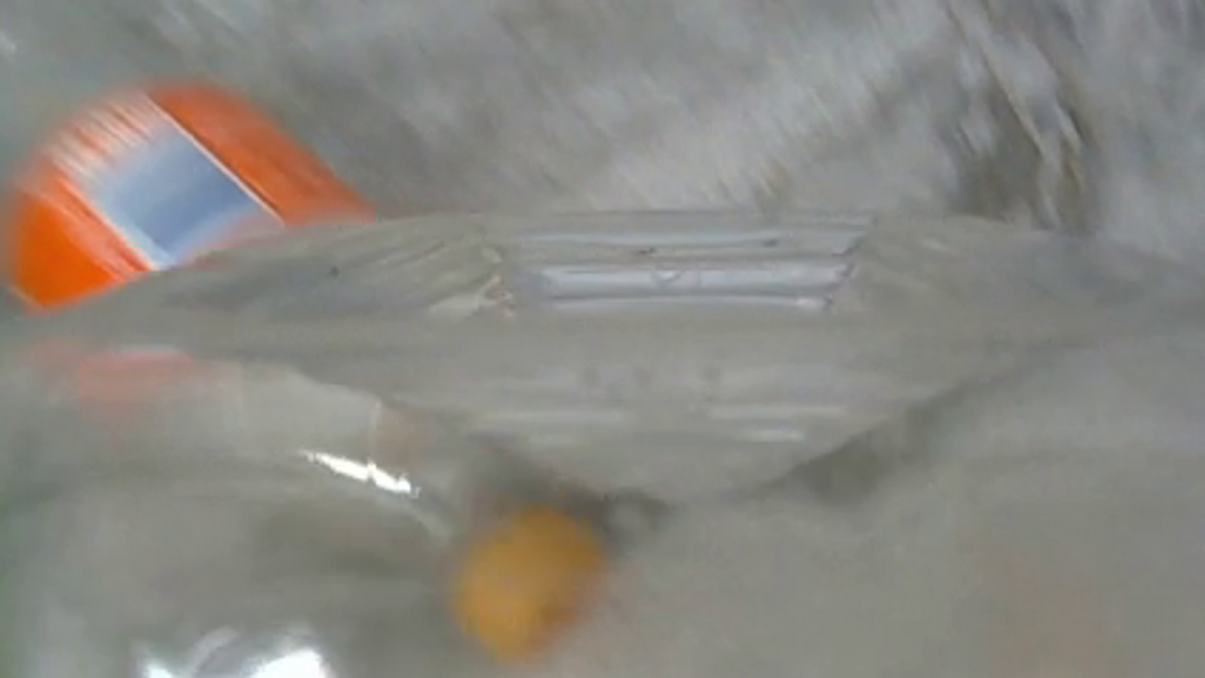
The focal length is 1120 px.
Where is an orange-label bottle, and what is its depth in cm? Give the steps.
Location: (158, 175)
Endpoints: (1, 222), (294, 140)
Span in pixels = √((294 − 1)² + (222 − 140)²) = 304 px
Real span ≈ 6.0 cm
Depth = focal length × real span / span in pixels = 1120 × 6.0 / 304 = 22.1 cm
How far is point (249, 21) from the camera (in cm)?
31.0
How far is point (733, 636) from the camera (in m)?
0.236
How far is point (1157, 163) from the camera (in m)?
0.244
